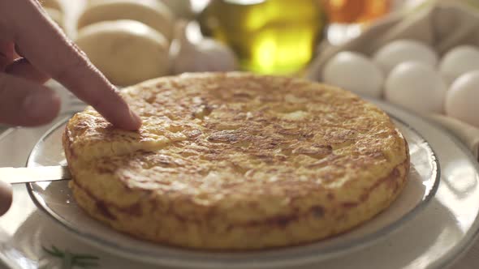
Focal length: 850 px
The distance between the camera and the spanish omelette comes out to 0.485m.
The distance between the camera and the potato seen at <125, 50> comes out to 0.697m.
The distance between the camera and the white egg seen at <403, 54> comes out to 0.708m.
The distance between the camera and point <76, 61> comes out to 0.455m.
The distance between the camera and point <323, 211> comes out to 0.452m.
